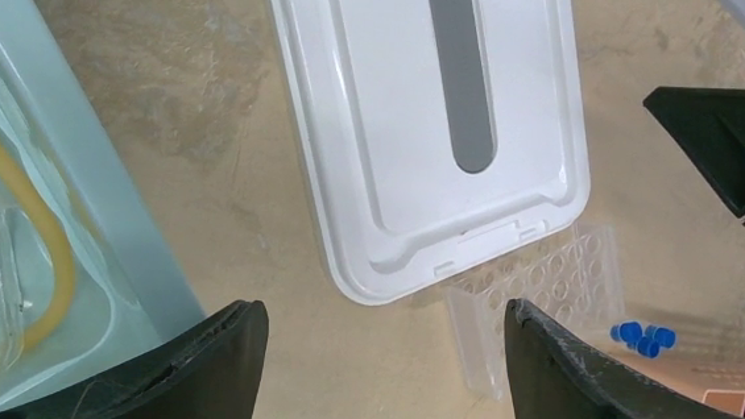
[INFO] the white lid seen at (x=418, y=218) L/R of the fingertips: right
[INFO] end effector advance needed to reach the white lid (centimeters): 15.1
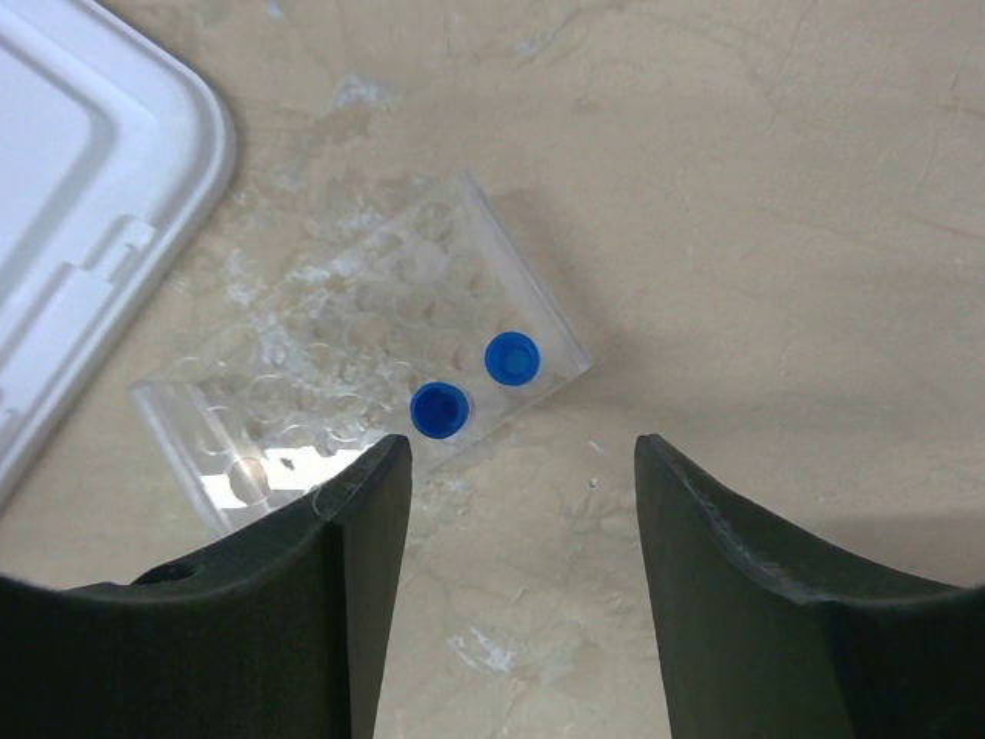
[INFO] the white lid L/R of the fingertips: left
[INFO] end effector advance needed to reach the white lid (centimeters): 13.4
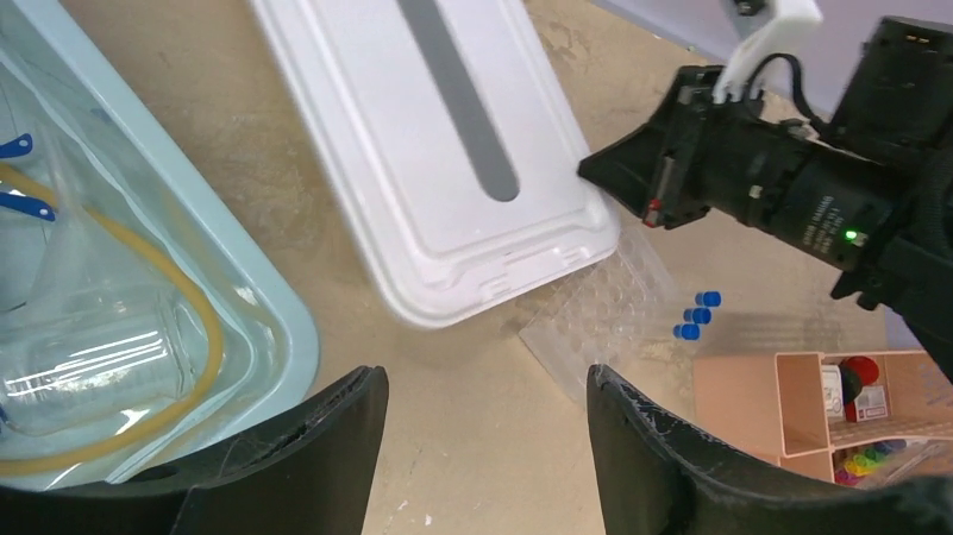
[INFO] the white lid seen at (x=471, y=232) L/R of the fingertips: left
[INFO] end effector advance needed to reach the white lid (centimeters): 17.0
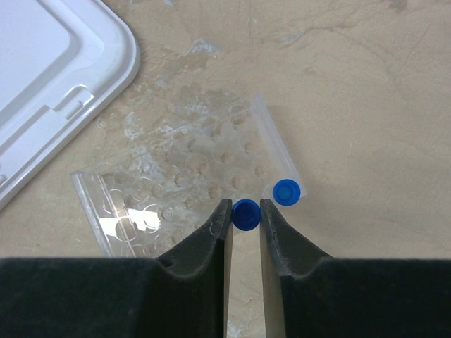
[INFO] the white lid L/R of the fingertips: left
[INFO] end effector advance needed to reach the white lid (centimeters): 12.6
